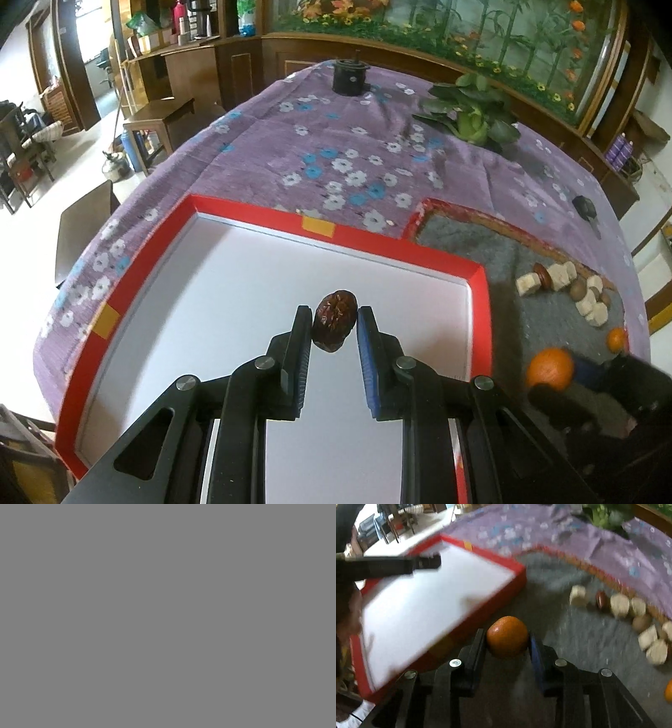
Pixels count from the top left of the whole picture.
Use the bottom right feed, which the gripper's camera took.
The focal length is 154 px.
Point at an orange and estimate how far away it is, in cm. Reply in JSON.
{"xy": [506, 636], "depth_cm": 10.4}
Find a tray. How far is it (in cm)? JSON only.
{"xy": [493, 560], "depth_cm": 23.8}
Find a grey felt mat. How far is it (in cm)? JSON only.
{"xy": [590, 642], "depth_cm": 14.8}
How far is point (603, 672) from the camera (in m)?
0.063
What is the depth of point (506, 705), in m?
0.117
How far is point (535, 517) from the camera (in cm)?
37.7
